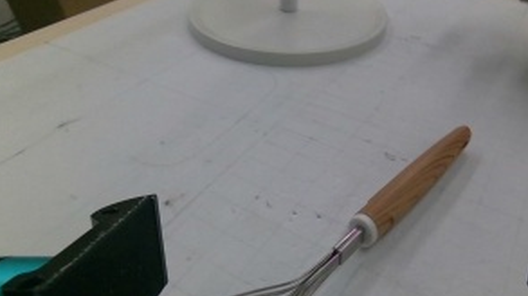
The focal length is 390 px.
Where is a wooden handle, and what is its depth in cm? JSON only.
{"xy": [397, 197], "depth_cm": 21.3}
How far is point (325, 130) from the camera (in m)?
0.289
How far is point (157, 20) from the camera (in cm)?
41.4
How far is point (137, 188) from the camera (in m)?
0.238
